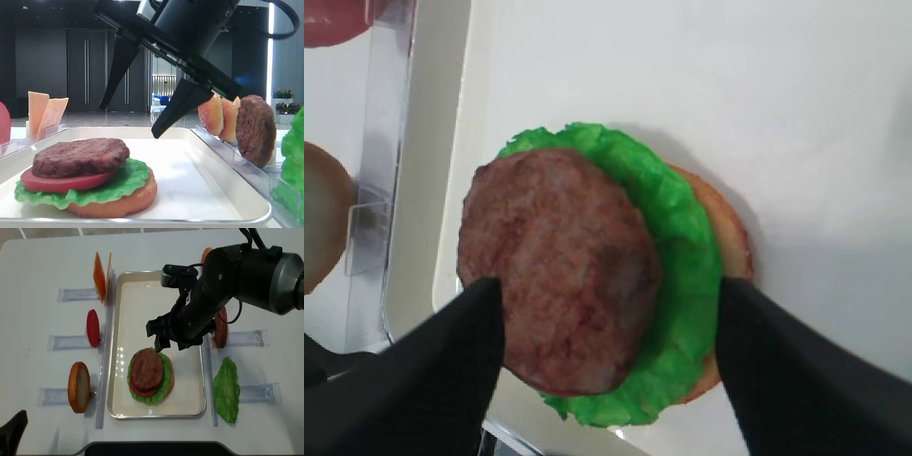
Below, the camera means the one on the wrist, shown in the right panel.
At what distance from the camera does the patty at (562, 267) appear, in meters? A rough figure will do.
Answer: 0.16 meters
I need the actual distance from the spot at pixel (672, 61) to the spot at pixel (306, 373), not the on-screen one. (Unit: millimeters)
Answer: 349 millimeters
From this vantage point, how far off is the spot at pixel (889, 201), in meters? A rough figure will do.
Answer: 0.15 meters
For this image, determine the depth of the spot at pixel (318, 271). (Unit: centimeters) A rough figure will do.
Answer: 26 centimeters
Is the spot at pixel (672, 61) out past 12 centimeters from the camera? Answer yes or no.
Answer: yes
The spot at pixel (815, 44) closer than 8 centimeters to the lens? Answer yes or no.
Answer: no
